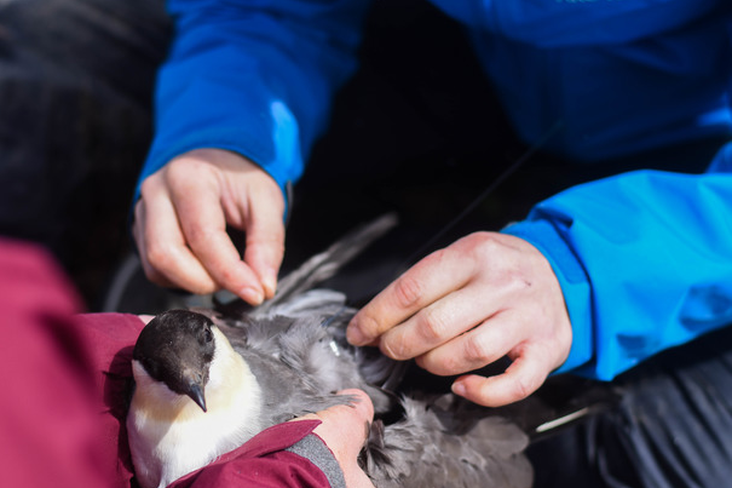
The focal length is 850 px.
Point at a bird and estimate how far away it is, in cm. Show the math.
Pixel: (303, 378)
Endpoints: (136, 345), (528, 461)
Size in the image = √((528 − 136)² + (461 − 345)²) = 409 px
True size ≈ 25.0 cm
Depth = focal length × true size ÷ size in the image = 850 × 25.0 ÷ 409 = 52.0 cm
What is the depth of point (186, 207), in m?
0.513
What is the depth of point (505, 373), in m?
0.450
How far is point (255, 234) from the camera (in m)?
0.517
